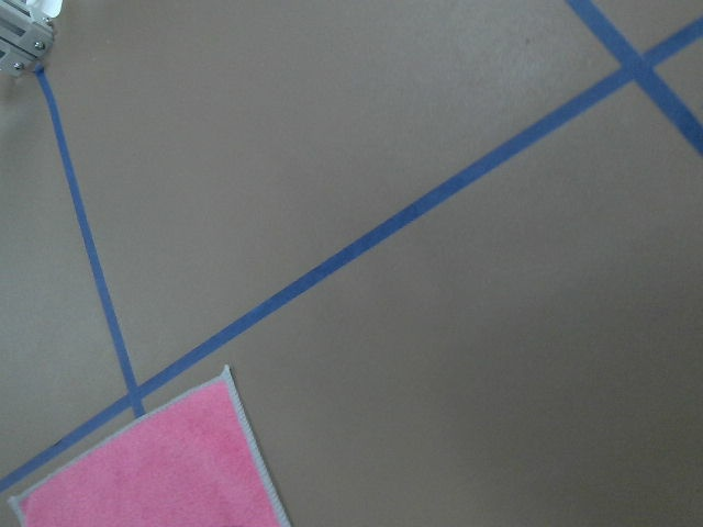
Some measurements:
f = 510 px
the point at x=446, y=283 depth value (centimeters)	29.2
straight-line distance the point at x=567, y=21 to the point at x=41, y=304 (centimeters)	47.3
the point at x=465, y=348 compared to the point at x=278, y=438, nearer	point at x=465, y=348
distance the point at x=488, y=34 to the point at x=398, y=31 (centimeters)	6.0
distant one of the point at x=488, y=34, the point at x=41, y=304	point at x=41, y=304
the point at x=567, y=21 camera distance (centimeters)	28.1
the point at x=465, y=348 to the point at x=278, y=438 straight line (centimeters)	13.7
